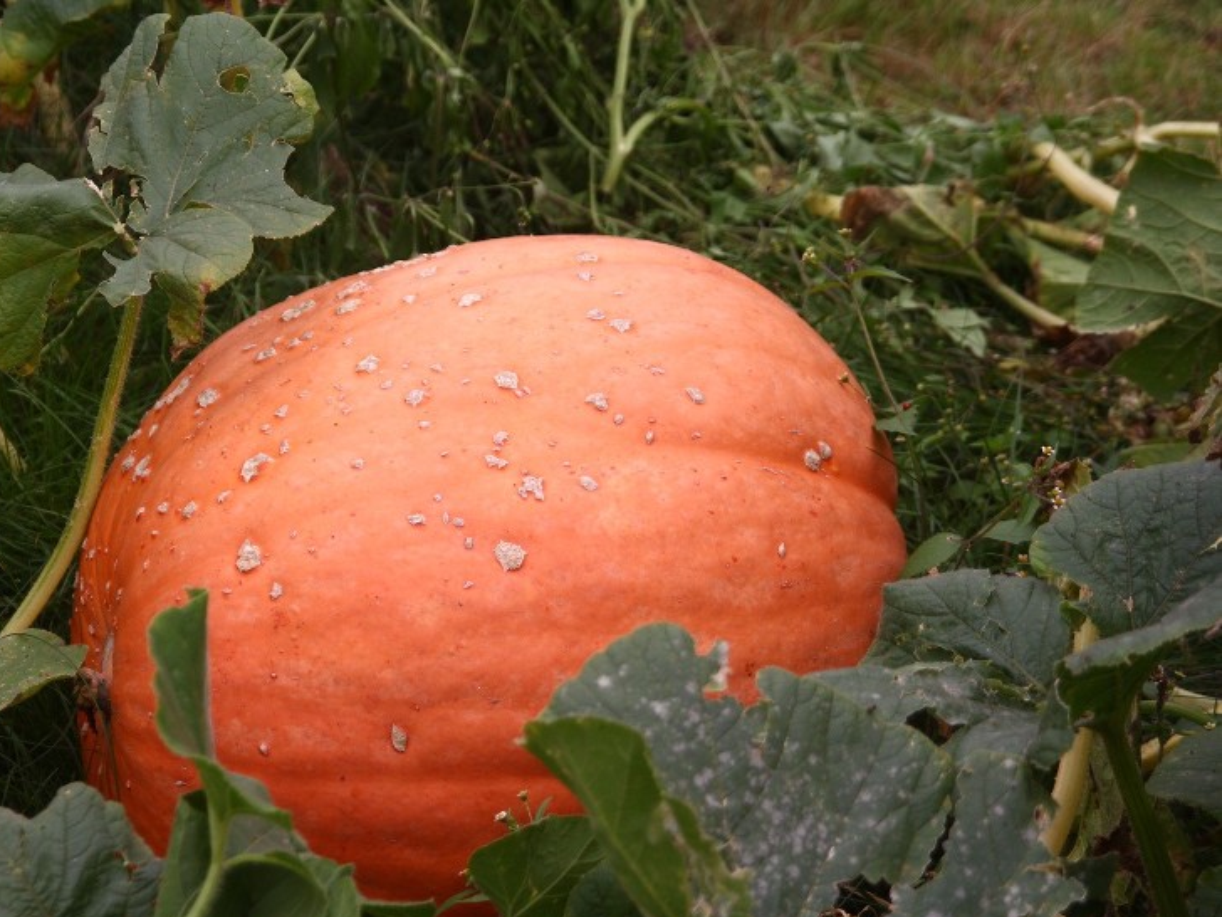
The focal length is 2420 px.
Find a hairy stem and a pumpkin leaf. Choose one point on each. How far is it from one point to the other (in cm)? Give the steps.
Hairy stem: pixel (88, 476), depth ≈ 194.1 cm
Pumpkin leaf: pixel (200, 158), depth ≈ 186.2 cm
Difference across the image ≈ 26.4 cm
Depth difference = 194.1 - 186.2 = 7.9 cm
Straight-line distance = √(difference across the image² + depth difference²) = √(26.4² + 7.9²) = 27.6 cm
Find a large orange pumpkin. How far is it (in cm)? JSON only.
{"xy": [477, 524], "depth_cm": 174.8}
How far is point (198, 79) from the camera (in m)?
1.871
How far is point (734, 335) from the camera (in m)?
1.898
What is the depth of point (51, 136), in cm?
248.2
